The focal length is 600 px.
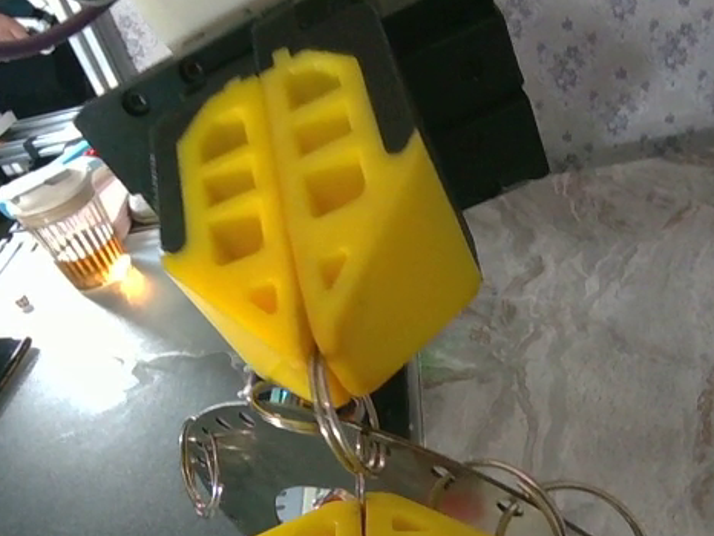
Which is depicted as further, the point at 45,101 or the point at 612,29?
the point at 45,101

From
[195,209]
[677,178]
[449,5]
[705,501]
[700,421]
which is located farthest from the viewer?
[677,178]

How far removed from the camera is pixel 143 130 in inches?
5.68

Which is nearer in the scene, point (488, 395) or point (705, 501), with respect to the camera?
point (705, 501)

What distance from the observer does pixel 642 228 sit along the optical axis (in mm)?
574

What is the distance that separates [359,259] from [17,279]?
0.81m

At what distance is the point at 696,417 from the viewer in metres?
0.41

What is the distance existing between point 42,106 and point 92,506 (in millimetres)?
1063

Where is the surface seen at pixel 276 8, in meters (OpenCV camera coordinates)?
(-0.018, -0.058, 0.137)

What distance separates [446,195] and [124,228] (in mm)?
754

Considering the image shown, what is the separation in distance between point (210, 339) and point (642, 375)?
1.268 ft

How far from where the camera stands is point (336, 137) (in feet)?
0.35

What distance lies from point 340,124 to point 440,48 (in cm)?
5.0

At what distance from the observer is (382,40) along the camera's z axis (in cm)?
11.2

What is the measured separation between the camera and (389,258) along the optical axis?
0.09m

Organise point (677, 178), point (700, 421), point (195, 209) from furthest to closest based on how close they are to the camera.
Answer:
point (677, 178) > point (700, 421) > point (195, 209)

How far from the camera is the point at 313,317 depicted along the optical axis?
8.8 centimetres

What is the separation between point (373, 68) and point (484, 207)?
0.57m

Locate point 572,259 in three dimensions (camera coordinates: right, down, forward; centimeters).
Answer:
(20.2, -0.8, 56.3)

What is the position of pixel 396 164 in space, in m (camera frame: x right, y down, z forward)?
(0.006, -0.016, 0.096)

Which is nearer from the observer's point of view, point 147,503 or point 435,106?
point 435,106

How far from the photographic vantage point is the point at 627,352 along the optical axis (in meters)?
0.46

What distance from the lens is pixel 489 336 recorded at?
0.51m
